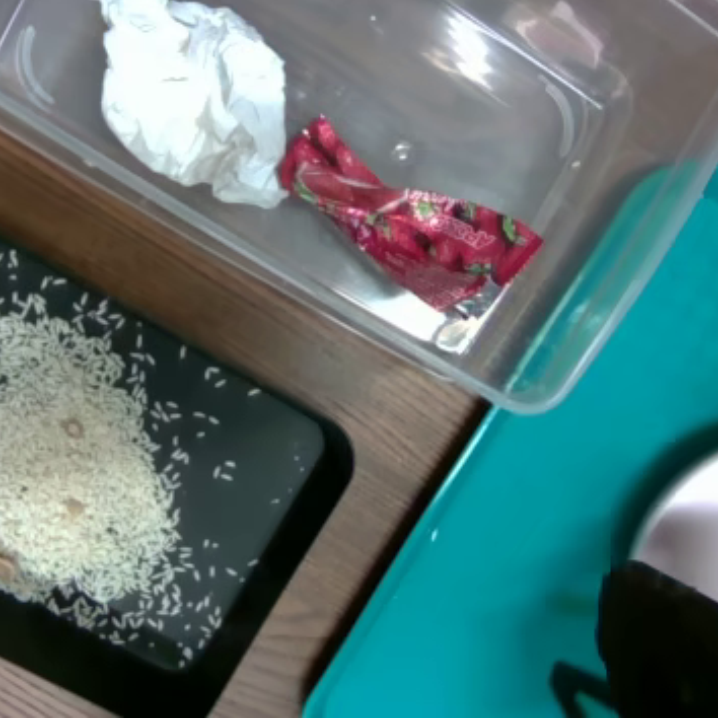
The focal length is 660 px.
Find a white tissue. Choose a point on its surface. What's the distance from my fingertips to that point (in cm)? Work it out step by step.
Where the fingertips would meet: at (282, 588), depth ~ 9.5 cm
White tissue: at (193, 92), depth ~ 30.4 cm
Ahead = object depth - fingertip depth = 30.4 - 9.5 = 20.9 cm
Right of the fingertips ~ -4.3 cm
Down from the fingertips ~ -15.5 cm
Distance = sqrt(ahead**2 + right**2 + down**2) = sqrt(20.9**2 + (-4.3)**2 + (-15.5)**2) = 26.4 cm
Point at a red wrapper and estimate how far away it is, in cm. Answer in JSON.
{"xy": [445, 244], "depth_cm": 30.8}
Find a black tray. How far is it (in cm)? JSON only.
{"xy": [260, 516], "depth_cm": 36.6}
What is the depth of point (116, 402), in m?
0.353
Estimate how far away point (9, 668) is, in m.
0.364
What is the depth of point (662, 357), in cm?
37.1
